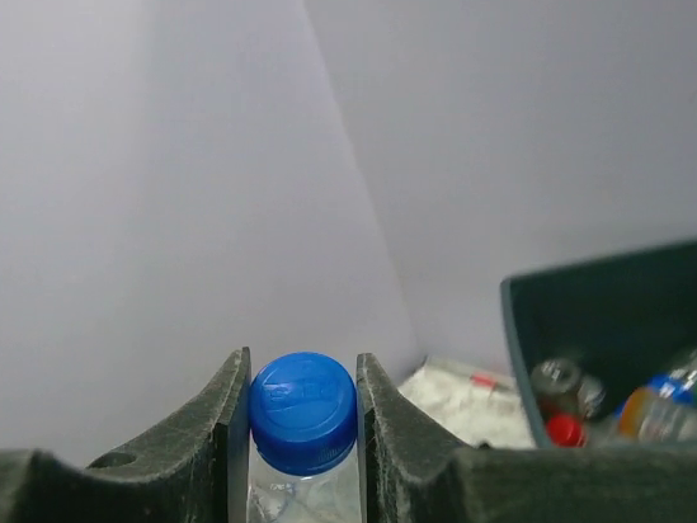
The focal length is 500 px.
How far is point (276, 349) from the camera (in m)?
0.930
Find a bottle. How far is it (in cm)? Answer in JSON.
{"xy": [292, 441], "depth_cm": 11.6}
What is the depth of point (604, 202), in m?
0.669
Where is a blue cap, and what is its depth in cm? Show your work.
Pixel: (304, 394)
Opposite edges: (302, 353), (302, 475)
Apparent size = 475 - 353 = 122 px
Real size ≈ 3.0 cm
Distance from the camera = focal length · real size / apparent size = 500 · 3.0 / 122 = 12.3 cm
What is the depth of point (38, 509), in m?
0.036
